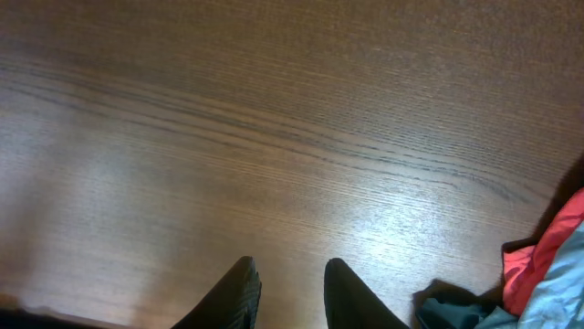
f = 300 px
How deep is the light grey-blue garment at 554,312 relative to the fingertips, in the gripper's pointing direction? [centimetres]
11.4
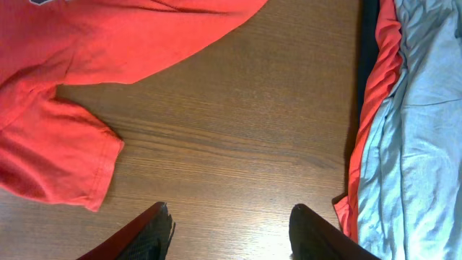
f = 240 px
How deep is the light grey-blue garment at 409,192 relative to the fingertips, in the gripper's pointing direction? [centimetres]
18.2
